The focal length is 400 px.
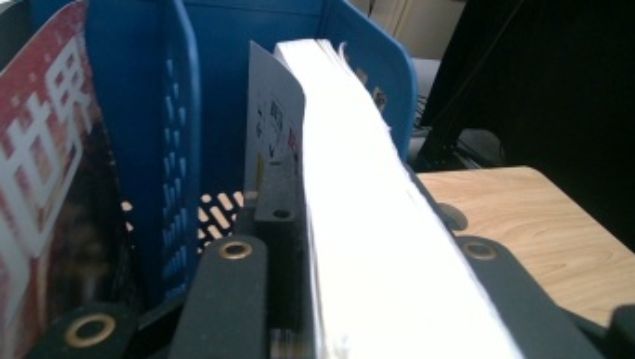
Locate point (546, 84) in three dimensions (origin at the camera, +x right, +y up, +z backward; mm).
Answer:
(836, 348, -1509)

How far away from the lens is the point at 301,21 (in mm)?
205

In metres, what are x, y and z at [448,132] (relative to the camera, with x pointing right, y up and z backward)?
(0.529, 0.191, -1.668)

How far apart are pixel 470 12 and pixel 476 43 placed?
0.377 ft

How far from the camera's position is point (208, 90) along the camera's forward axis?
0.21 m

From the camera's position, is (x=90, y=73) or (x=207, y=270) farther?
(x=90, y=73)

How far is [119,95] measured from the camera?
19.0cm

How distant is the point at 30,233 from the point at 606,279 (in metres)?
0.61

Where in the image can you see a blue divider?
(181, 127)

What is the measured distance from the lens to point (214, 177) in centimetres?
25.2

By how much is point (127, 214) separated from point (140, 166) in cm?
4.2

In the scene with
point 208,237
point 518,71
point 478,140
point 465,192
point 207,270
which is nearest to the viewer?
point 207,270

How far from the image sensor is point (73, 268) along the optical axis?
148 millimetres

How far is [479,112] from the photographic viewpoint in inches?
65.07

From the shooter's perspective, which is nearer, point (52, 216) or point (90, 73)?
point (52, 216)

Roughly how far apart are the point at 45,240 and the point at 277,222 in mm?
92

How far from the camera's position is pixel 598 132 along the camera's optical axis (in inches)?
52.92

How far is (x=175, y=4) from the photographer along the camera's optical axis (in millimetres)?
138
